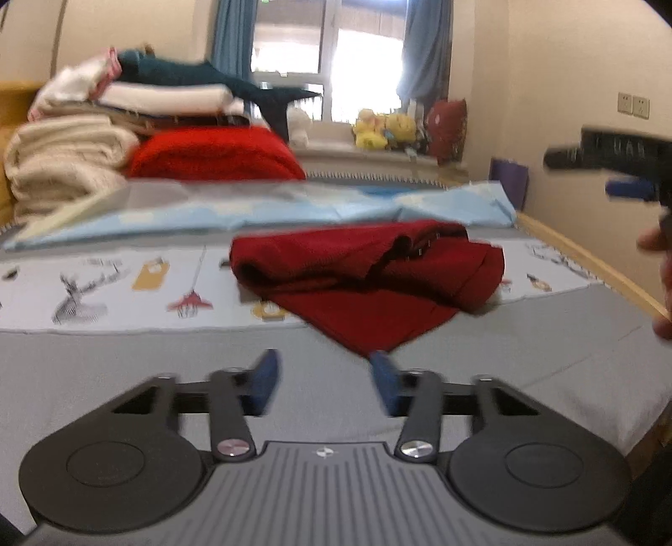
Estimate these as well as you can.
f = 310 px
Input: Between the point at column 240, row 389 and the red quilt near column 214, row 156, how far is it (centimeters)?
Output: about 91.1 cm
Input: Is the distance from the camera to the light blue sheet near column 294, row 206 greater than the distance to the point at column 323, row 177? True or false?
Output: false
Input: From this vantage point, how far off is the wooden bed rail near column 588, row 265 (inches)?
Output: about 28.2 in
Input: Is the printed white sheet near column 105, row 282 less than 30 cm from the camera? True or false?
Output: false
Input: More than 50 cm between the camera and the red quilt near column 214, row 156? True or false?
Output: true
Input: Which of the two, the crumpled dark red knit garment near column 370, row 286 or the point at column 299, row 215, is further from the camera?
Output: the point at column 299, row 215
